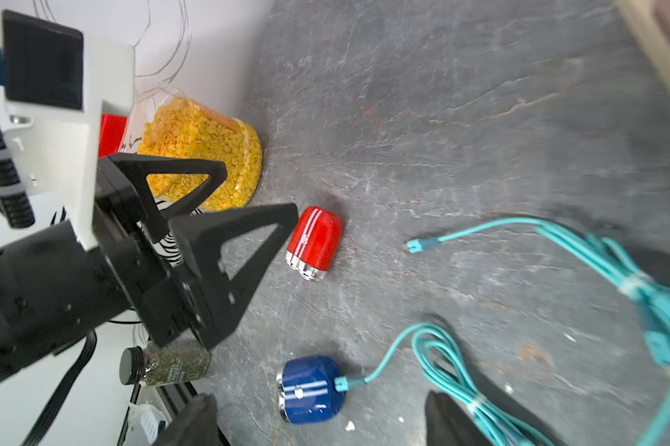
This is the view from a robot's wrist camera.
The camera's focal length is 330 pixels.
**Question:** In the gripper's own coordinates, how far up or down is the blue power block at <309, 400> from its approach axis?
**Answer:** Shift 0.193 meters down.

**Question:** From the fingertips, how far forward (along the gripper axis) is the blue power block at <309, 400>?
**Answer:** 0.147 meters more.

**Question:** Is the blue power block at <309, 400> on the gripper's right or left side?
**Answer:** Should be left.

